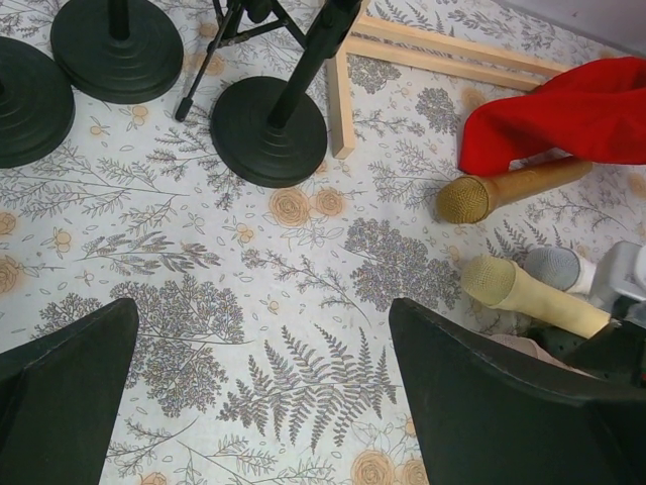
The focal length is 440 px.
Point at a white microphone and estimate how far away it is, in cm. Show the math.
Pixel: (557, 267)
Endpoints: (552, 286), (570, 250)
Size in pixels = √((570 - 552)² + (286 - 250)²) = 40 px
Physical size ≈ 4.1 cm
Depth = focal length × physical size / size in pixels = 440 × 4.1 / 40 = 45.1 cm
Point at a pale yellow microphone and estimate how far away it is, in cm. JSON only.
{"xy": [498, 283], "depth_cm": 39.3}
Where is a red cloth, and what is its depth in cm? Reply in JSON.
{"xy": [614, 111], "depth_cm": 44.4}
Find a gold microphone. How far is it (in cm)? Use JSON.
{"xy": [473, 196], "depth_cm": 41.1}
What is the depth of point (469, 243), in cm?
44.9
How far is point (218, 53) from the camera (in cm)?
42.3
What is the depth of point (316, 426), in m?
0.347
